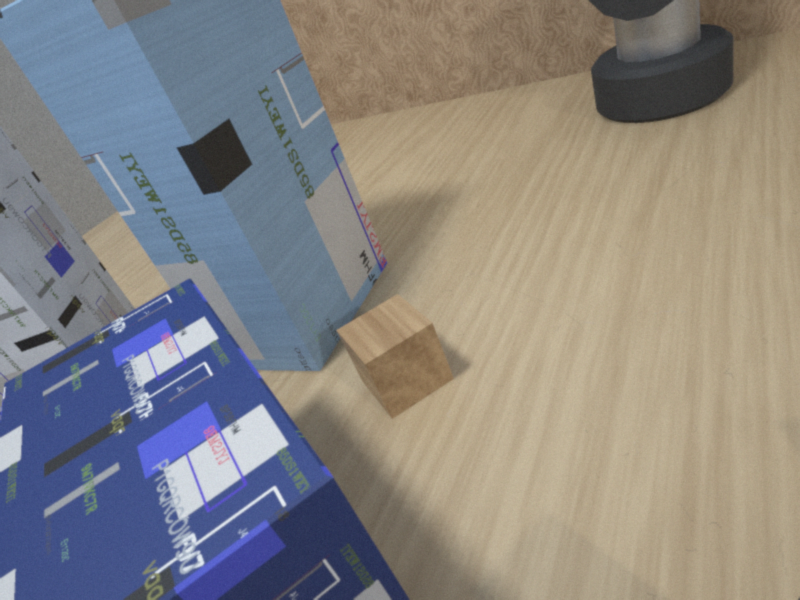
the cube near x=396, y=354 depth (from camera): 21.3 cm
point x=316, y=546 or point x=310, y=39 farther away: Point x=310, y=39
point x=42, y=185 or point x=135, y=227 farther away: Point x=42, y=185
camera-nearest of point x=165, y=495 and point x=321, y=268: Point x=165, y=495
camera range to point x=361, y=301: 30.0 cm
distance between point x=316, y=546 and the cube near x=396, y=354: 11.0 cm
